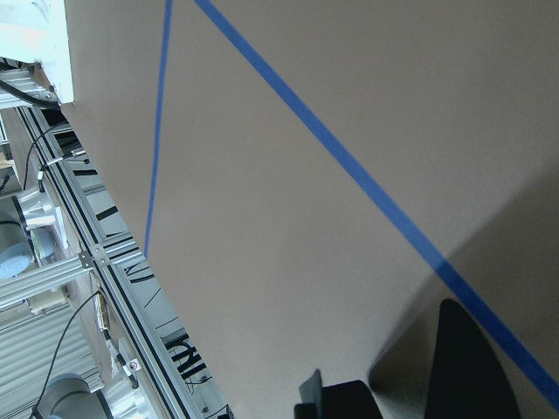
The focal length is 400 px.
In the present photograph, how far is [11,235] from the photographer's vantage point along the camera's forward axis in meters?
1.29

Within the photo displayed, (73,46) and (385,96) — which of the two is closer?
(385,96)

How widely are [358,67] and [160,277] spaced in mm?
450

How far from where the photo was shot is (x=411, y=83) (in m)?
0.17

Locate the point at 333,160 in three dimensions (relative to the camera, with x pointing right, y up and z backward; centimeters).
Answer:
(3.0, 2.7, -22.6)

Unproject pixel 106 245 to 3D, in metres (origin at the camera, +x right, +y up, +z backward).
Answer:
(-0.532, -0.116, -1.236)

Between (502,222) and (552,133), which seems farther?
(502,222)

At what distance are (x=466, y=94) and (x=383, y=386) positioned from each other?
185 millimetres

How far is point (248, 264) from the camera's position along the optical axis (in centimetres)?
34.6

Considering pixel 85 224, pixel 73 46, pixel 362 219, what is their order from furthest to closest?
pixel 85 224
pixel 73 46
pixel 362 219

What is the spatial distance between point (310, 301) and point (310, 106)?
14.0 centimetres

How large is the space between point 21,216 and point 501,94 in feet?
5.09

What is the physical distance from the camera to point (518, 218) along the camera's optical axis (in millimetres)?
157

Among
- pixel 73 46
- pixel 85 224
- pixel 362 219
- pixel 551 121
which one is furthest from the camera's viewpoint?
pixel 85 224

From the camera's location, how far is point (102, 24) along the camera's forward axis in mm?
432

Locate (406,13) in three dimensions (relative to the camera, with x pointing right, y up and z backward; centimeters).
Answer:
(5.2, 8.0, -16.5)

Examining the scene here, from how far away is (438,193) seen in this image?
0.18 m

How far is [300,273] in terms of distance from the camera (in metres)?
0.29

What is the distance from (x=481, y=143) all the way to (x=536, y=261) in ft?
0.17

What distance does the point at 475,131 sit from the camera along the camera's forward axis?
0.16 meters

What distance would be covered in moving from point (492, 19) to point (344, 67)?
0.07 meters

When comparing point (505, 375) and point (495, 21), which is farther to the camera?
point (505, 375)

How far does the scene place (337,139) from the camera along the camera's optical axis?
0.22 meters
